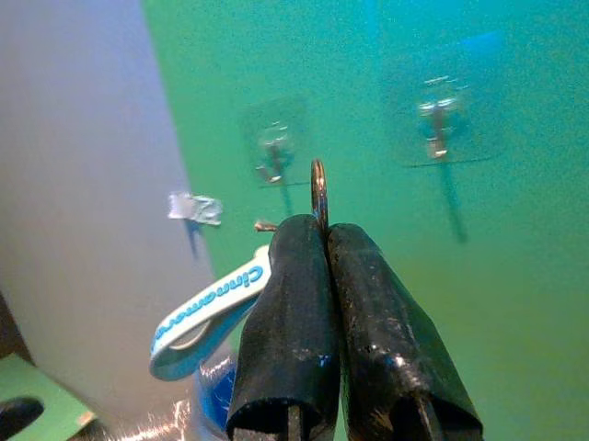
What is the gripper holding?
A metal ring with a strap attached

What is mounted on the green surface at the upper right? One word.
Hook

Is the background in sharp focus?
No, the background looks soft and slightly blurry.

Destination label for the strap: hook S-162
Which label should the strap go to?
Hook S-162

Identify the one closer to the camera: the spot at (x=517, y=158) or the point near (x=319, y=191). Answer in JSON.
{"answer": "point near (x=319, y=191)"}

